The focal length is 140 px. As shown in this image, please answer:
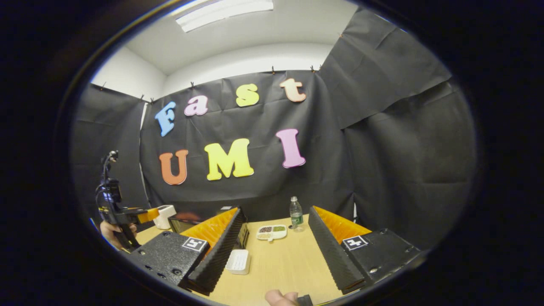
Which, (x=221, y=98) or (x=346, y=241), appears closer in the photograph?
(x=346, y=241)

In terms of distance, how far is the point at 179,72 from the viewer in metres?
1.152

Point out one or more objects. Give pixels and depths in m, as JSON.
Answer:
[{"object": "worktop", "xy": [280, 259], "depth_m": 0.377}]

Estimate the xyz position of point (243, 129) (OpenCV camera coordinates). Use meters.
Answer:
(-0.229, -0.226, 1.012)

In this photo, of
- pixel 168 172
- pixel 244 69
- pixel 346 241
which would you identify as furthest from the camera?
pixel 244 69

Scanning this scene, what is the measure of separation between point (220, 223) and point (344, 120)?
1041 millimetres

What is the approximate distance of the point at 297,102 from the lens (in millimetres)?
1039

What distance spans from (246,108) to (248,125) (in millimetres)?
169

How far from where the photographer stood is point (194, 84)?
3.567 feet

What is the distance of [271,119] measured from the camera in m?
1.013

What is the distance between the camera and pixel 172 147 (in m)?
0.931

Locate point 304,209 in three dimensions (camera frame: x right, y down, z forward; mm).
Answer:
(231, 452, 928)

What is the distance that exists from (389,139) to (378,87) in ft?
1.058

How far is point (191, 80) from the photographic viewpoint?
43.45 inches

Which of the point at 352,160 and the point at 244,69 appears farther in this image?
the point at 244,69

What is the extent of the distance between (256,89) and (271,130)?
45.7cm

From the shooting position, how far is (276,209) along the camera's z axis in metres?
0.924

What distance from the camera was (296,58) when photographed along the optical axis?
118.0cm
